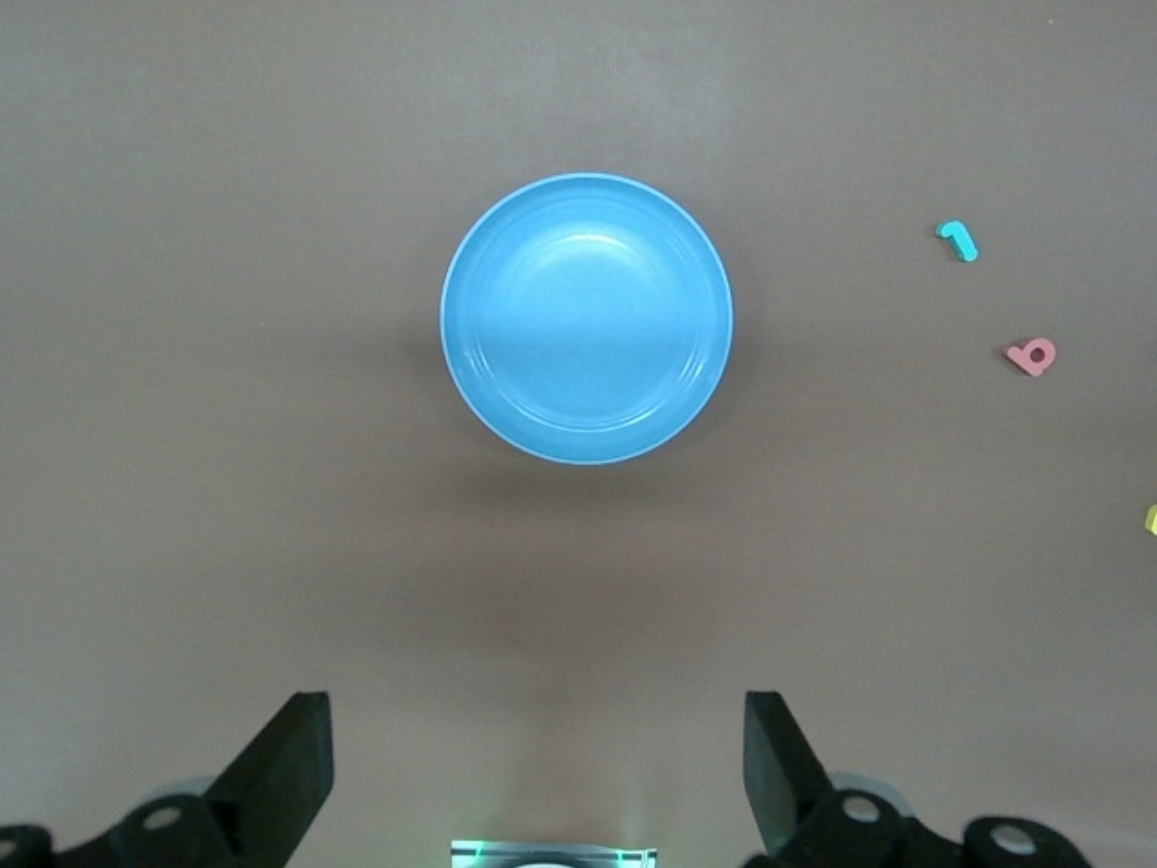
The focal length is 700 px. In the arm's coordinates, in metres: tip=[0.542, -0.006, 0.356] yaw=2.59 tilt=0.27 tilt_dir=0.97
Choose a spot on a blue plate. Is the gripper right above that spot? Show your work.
Blue plate: at (588, 319)
Going straight down, the gripper lands at: (573, 353)
Error right in the picture ≈ 0.011 m
Error up in the picture ≈ 0.024 m
Picture right, in the arm's axes = (cos(yaw), sin(yaw)) = (cos(2.59), sin(2.59)) = (-0.852, 0.524)
Picture up, in the arm's axes = (-sin(yaw), cos(yaw)) = (-0.524, -0.852)
Move = error right × picture right + error up × picture up = 0.011 × (-0.852, 0.524) + 0.024 × (-0.524, -0.852) = (-0.022, -0.015) m
Target = tip + move = (0.542, -0.006) + (-0.022, -0.015) = (0.520, -0.021) m
Distance to move = √((-0.022)² + (-0.015)²) = 0.027 m
Lined up (within 0.02 m)? 0.027 ≥ 0.02, so no
